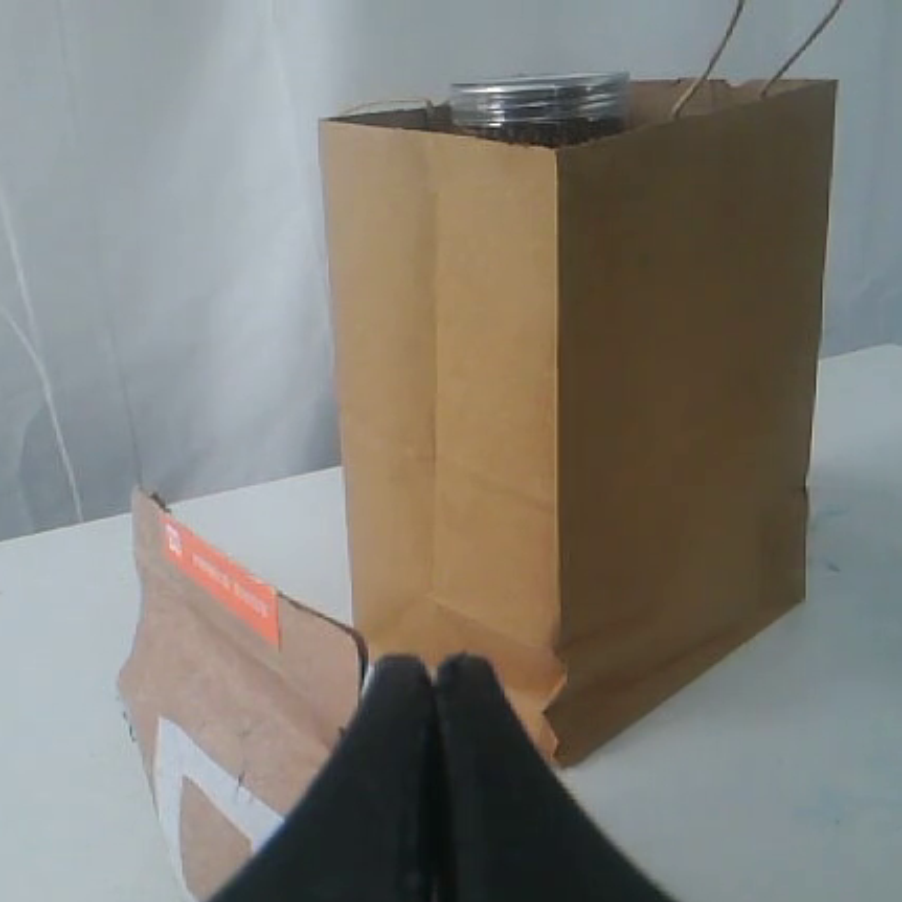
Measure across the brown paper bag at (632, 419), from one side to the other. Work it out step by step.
True size ≈ 22.6 cm
Edges: (341, 439), (811, 407)
Size in pixels = √((811 − 341)² + (439 − 407)²) = 471 px
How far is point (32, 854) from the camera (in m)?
0.417
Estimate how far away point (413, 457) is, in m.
0.438
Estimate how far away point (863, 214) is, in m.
1.006
